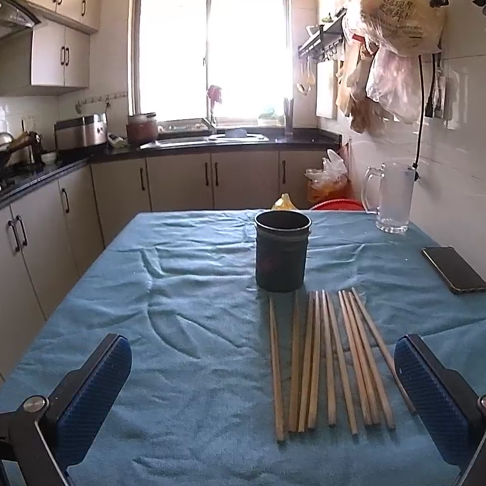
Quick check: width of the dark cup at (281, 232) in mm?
71 millimetres
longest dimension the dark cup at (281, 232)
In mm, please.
122 millimetres
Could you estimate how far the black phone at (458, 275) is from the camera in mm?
468 millimetres
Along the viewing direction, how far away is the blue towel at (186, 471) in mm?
192 millimetres
